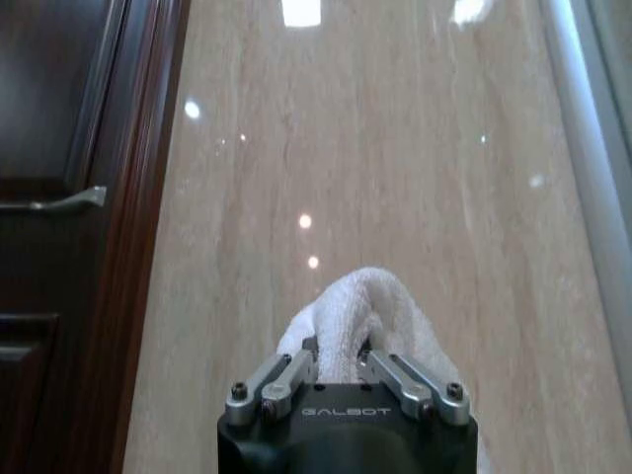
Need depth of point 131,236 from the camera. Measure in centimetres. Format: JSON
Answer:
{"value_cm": 34.7}
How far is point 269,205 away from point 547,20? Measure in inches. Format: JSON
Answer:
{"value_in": 16.3}
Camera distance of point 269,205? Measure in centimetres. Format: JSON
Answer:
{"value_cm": 37.2}
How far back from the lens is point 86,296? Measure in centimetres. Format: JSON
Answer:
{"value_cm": 45.0}
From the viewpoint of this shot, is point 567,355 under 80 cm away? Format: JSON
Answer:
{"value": true}
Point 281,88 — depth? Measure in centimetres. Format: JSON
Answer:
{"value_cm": 41.9}
